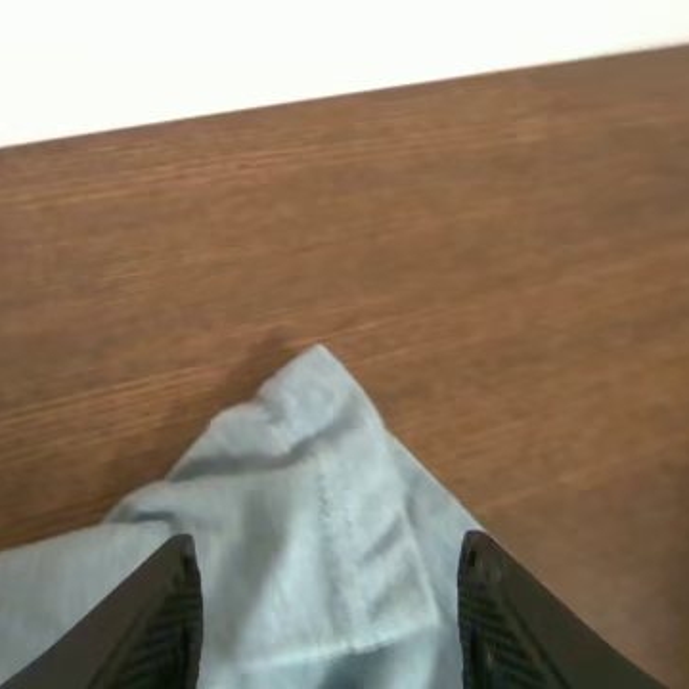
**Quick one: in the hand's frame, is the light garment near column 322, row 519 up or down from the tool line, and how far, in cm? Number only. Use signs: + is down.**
2.2

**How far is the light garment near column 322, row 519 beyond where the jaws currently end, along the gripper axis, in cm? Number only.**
3.5

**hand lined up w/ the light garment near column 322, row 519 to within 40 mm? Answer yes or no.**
Yes.

